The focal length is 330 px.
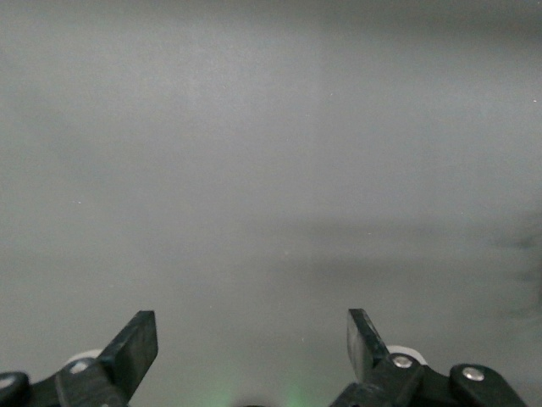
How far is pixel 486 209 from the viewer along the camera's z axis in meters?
0.595

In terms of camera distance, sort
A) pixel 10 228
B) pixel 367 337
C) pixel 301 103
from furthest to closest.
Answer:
pixel 10 228 > pixel 301 103 > pixel 367 337

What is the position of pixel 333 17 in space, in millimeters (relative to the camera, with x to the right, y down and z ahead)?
(96, -307, 527)

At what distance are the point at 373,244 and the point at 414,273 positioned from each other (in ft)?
0.332

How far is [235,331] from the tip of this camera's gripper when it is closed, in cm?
52.2

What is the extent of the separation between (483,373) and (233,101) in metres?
0.529

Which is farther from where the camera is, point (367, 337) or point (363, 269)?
point (363, 269)

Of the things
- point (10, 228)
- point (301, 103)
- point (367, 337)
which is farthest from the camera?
point (10, 228)

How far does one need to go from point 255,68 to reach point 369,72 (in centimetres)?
19.1

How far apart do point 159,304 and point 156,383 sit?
182mm

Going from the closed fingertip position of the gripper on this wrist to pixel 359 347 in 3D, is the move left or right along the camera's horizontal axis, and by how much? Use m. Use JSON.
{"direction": "right", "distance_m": 0.045}

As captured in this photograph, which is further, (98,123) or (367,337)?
(98,123)

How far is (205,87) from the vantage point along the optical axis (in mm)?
550

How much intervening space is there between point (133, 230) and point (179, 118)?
0.221 m

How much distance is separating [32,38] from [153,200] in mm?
324

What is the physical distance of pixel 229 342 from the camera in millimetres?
653

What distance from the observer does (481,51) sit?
0.538m

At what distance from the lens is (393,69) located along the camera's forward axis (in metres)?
0.544

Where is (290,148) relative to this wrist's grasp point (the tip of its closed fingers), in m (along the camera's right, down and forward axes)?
(0.040, -0.164, 0.407)

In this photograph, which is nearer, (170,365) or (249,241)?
(249,241)

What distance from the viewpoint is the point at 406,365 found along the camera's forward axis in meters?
0.103

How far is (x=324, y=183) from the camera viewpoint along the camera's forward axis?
58.5 cm

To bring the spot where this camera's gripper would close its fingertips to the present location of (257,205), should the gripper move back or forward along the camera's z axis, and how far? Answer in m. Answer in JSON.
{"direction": "forward", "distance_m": 0.429}

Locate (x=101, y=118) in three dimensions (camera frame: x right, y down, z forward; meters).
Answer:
(-0.297, -0.153, 0.561)

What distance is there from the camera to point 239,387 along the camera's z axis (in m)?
0.676

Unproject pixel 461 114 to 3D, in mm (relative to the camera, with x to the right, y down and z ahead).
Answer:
(322, -158, 559)

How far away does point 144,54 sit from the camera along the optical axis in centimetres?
54.0
